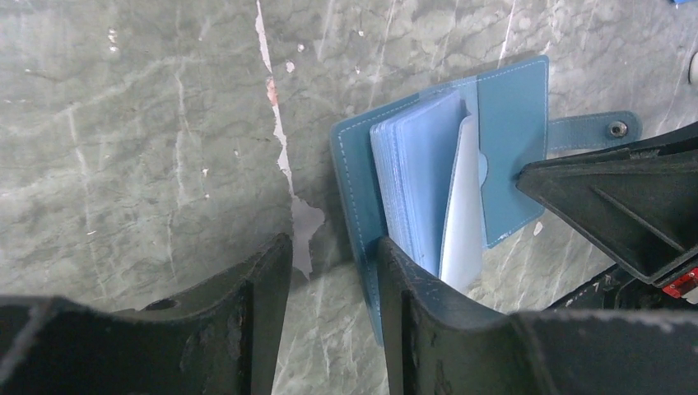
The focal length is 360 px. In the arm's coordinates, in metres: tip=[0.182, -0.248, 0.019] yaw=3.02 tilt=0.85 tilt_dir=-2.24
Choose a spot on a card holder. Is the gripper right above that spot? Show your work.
Card holder: at (500, 96)
Where the gripper would land: (317, 232)
Error right in the image ~ 0.108 m
Error up in the image ~ 0.066 m
Image right, in the arm's axes = (cos(yaw), sin(yaw)) = (cos(3.02), sin(3.02)) = (-0.993, 0.121)
Image up, in the arm's axes = (-sin(yaw), cos(yaw)) = (-0.121, -0.993)
Move = error right * image right + error up * image up = 0.108 * (-0.993, 0.121) + 0.066 * (-0.121, -0.993) = (-0.115, -0.052) m
Target = tip + move = (0.182, -0.248) + (-0.115, -0.052) = (0.067, -0.300) m
Length of the move = sqrt((-0.115)**2 + (-0.052)**2) = 0.126 m
Lined up (within 0.02 m)? 0.126 >= 0.02, so no
